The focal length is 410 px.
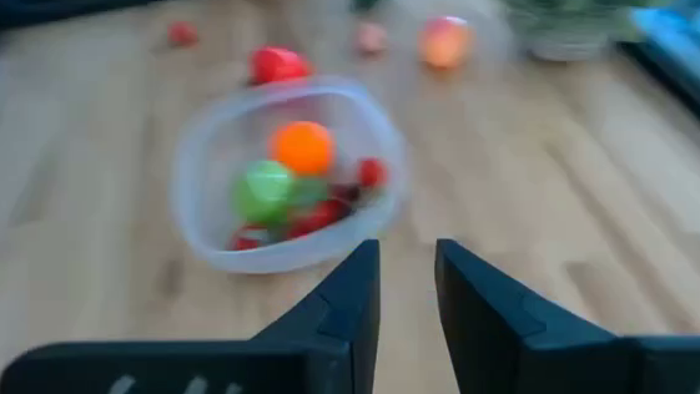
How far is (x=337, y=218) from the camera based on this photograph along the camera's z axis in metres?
0.307

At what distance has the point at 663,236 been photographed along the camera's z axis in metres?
0.293

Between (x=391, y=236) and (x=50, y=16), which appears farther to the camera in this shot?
(x=50, y=16)

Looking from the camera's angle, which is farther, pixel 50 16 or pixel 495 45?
pixel 50 16

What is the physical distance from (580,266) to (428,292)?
0.375 ft

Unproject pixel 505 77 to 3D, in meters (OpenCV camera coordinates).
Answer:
(0.165, -0.126, 0.416)

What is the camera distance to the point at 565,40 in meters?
0.379

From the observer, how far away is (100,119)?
448 mm

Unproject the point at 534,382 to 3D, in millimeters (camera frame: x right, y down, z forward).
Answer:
(25, 25, 53)

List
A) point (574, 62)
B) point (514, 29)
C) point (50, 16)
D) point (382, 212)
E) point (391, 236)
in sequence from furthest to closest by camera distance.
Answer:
point (50, 16)
point (574, 62)
point (514, 29)
point (391, 236)
point (382, 212)

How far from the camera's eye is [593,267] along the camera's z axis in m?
0.287

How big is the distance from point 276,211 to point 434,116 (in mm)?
188

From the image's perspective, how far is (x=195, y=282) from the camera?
319 millimetres

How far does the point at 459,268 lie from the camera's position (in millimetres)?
85

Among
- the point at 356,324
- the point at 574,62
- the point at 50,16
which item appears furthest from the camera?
the point at 50,16

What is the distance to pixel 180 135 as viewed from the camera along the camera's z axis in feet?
1.375

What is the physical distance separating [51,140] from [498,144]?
17.75 inches

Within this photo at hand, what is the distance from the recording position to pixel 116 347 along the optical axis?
0.124 feet

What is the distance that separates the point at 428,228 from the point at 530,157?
119mm

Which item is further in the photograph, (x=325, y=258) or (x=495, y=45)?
(x=495, y=45)

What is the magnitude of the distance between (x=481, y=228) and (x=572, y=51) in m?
0.224

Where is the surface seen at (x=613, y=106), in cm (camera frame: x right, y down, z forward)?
(25.6, -8.8, 37.6)

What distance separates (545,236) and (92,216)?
0.383 metres
